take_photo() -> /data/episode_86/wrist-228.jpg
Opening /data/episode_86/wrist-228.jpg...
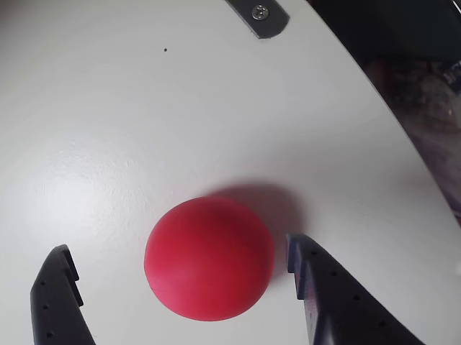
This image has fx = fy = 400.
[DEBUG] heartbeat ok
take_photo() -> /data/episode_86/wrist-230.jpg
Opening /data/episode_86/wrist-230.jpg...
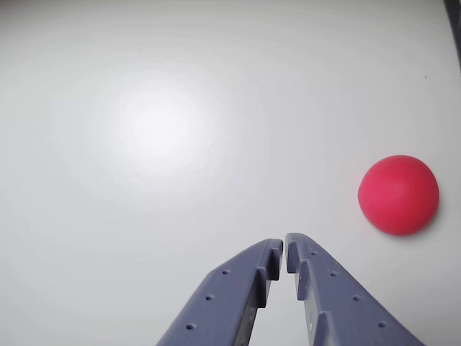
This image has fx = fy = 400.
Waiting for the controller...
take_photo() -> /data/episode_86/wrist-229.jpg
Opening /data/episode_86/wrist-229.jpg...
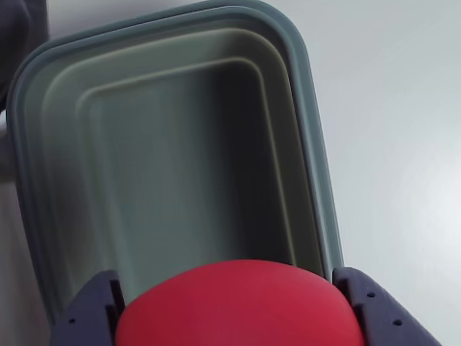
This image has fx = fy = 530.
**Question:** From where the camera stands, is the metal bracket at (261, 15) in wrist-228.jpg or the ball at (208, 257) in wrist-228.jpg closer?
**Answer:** the ball

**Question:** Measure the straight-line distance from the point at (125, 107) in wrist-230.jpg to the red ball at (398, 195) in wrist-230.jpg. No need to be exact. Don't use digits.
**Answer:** two hundred nineteen millimetres

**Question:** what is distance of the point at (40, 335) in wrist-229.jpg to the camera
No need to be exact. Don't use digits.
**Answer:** one thousand two hundred sixty millimetres

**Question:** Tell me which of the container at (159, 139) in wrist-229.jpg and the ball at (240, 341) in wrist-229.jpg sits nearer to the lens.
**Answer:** the ball

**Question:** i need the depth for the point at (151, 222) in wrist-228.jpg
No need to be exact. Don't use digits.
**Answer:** two hundred five millimetres

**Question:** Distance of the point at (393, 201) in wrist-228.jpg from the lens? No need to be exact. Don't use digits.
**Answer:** two hundred six millimetres

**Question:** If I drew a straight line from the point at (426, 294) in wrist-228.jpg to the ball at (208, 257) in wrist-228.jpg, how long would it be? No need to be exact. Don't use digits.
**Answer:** one hundred forty-two millimetres

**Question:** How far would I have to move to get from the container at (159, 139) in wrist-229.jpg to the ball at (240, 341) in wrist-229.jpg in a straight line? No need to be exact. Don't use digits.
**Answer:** one hundred fifty-seven millimetres

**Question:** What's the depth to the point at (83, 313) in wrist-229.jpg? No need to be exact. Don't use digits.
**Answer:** one hundred thirteen millimetres

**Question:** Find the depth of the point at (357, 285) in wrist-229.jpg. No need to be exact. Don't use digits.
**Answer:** one hundred twenty-two millimetres

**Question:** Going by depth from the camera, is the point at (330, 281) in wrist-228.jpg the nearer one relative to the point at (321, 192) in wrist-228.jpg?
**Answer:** yes

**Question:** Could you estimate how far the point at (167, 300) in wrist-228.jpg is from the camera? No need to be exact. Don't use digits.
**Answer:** one hundred sixty-three millimetres

